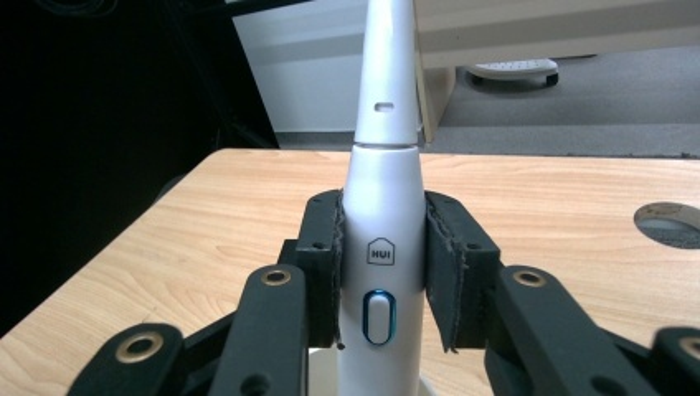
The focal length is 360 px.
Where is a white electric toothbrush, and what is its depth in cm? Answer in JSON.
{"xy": [382, 193], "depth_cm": 8.7}
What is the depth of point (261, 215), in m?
0.403
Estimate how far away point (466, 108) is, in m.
1.581
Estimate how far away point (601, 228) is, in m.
0.280
